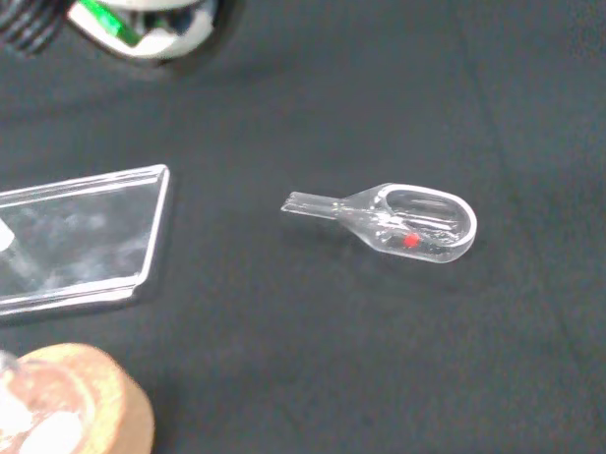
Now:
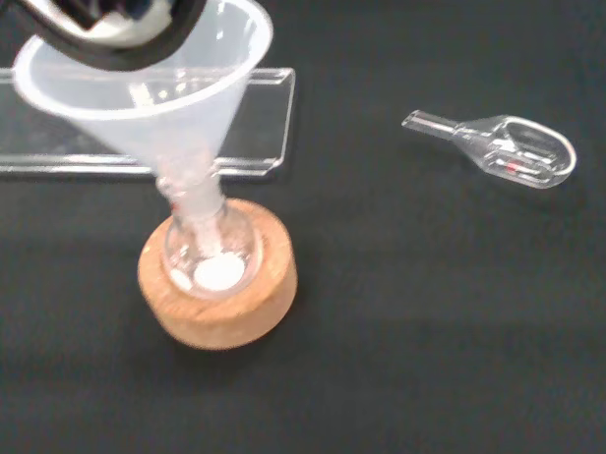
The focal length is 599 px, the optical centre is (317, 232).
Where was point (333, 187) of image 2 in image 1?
[206, 297]
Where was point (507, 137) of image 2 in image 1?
[396, 207]
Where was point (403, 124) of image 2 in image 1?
[283, 208]
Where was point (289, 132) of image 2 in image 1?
[160, 237]
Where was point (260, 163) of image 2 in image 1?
[120, 284]
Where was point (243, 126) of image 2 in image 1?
[109, 238]
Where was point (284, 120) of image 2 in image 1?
[155, 224]
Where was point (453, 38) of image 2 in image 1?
[343, 98]
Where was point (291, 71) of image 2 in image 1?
[163, 167]
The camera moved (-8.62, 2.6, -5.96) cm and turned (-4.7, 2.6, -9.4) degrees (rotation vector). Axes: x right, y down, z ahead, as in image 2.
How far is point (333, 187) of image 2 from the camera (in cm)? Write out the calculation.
Same point in image 1: (206, 297)
Lens distortion: small
Without the rotation = (206, 297) rotated by (4.7, -2.6, 9.4) degrees = (173, 227)
Shift in x = 173 - 333 = -160 px
Pixels from centre = 173 - 317 = -144 px
Depth = (focal length · move right - pixels from centre · move ahead) / shift = (599 · (-8.62) - (-144) · (-5.96)) / (-160) = (-5163.38 - 858.24) / (-160) = -6021.62 / (-160) = 37.6 cm
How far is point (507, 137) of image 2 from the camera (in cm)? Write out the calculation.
Same point in image 1: (396, 207)
Lens distortion: small
Without the rotation = (396, 207) rotated by (4.7, -2.6, 9.4) degrees = (376, 169)
Shift in x = 376 - 507 = -131 px
Pixels from centre = 376 - 317 = 59 px
Depth = (focal length · move right - pixels from centre · move ahead) / shift = (599 · (-8.62) - 59 · (-5.96)) / (-131) = (-5163.38 - (-351.64)) / (-131) = -4811.74 / (-131) = 36.7 cm
